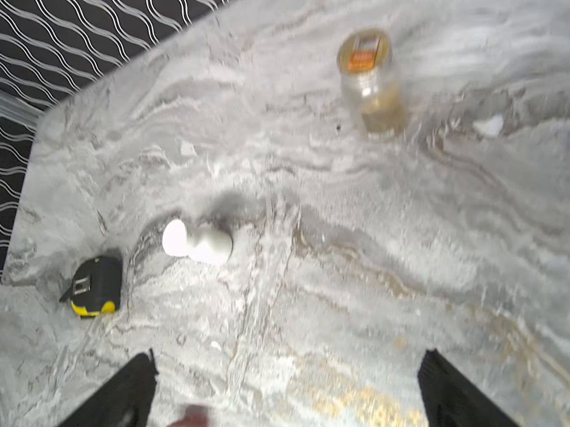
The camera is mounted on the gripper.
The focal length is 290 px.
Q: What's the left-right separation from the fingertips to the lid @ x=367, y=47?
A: 6.0 cm right
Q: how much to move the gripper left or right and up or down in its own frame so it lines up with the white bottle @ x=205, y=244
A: 8.1 cm left and 8.0 cm down
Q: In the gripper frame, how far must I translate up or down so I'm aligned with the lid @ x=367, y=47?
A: 8.7 cm up
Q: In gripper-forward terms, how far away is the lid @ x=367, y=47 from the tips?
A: 17.4 cm
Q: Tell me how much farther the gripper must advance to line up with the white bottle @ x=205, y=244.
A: 18.5 cm
